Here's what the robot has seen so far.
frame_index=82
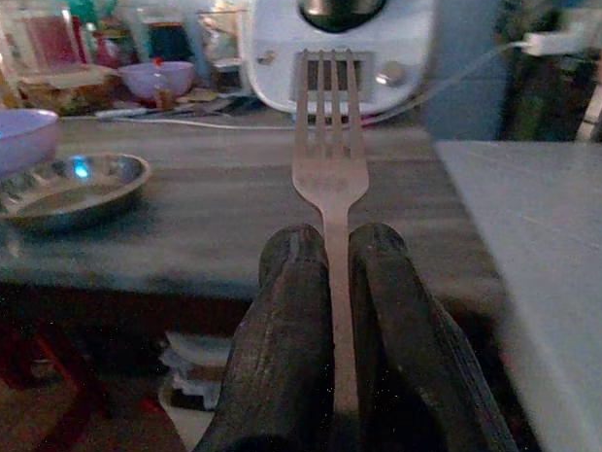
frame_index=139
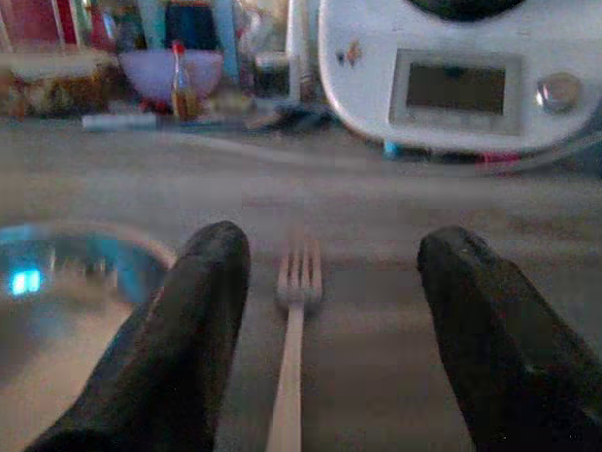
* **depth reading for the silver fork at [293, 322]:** 169 millimetres
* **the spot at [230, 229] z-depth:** 97 millimetres
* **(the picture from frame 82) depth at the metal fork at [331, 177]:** 122 millimetres
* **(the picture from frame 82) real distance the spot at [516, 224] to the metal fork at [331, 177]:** 240 millimetres
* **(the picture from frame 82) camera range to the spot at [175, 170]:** 423 millimetres
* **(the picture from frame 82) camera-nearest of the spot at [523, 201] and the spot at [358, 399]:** the spot at [358, 399]
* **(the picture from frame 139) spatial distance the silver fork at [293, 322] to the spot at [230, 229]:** 84 millimetres
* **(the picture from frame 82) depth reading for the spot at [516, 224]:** 302 millimetres
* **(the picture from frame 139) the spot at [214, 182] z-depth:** 305 millimetres
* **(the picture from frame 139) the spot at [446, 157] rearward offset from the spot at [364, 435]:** 241 millimetres
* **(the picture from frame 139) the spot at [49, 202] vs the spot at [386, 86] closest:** the spot at [49, 202]
